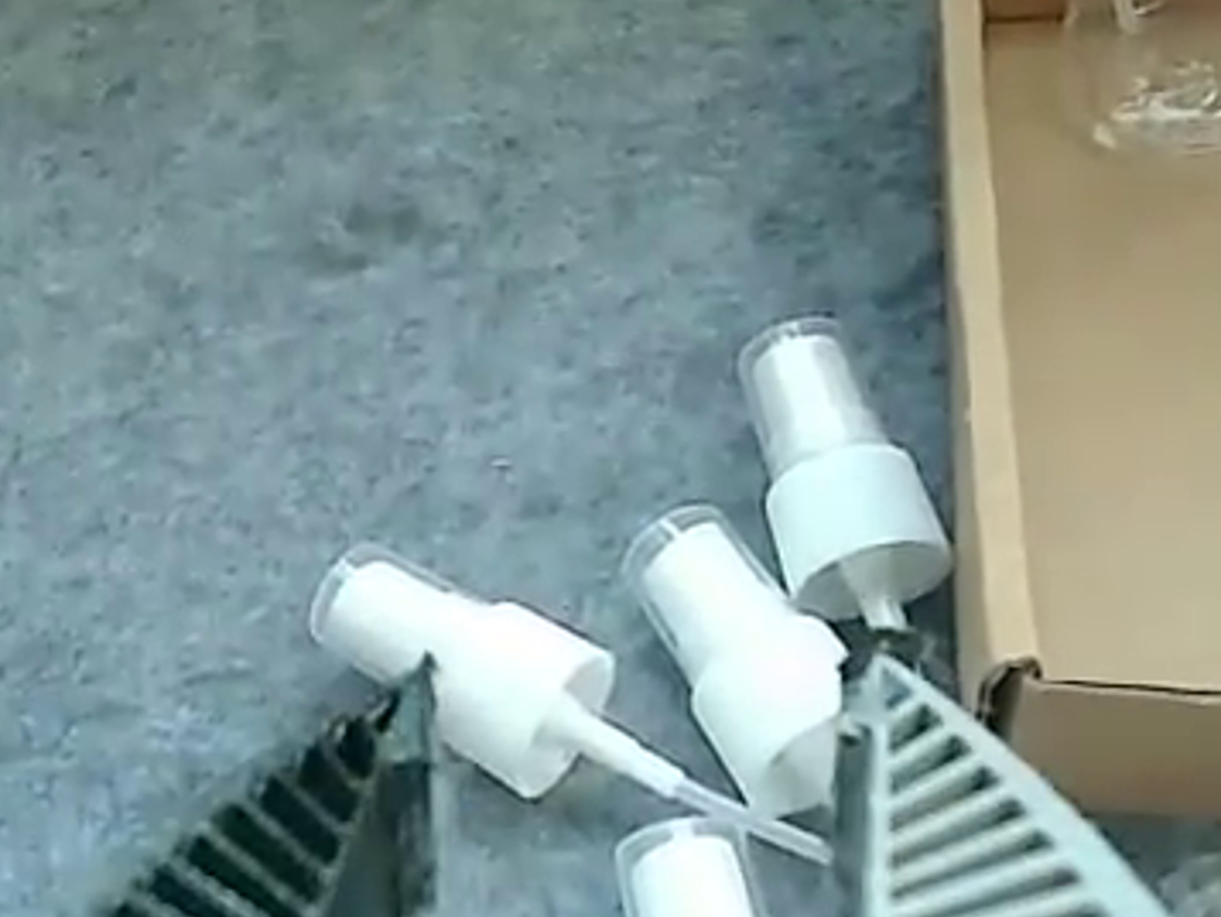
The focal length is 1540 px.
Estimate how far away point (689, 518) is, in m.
0.24
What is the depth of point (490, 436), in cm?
25.4
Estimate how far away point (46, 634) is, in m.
0.25
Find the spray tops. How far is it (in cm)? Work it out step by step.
Pixel: (737, 662)
Opposite edges: (691, 692), (810, 617)
Span in pixels = √((810 - 691)² + (692 - 617)²) = 141 px
True span ≈ 1.9 cm
Distance = focal length × true span / span in pixels = 1540 × 1.9 / 141 = 20.8 cm
